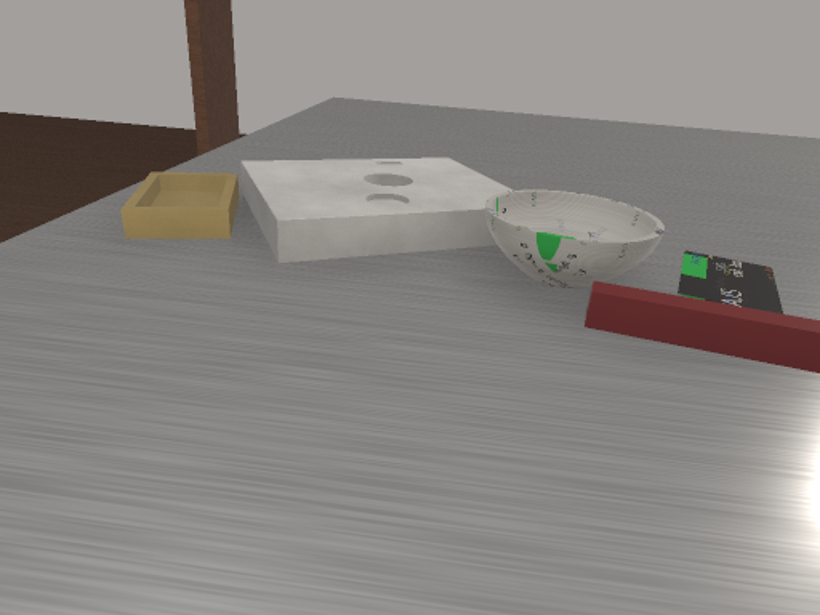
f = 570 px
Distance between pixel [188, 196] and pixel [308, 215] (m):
0.136
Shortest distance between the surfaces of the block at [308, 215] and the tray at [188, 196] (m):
0.004
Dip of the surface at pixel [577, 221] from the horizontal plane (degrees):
57
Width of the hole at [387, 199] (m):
0.029
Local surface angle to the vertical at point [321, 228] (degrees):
0
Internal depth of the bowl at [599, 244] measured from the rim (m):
0.034
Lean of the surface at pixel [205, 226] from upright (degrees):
0
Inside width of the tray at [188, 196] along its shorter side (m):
0.048
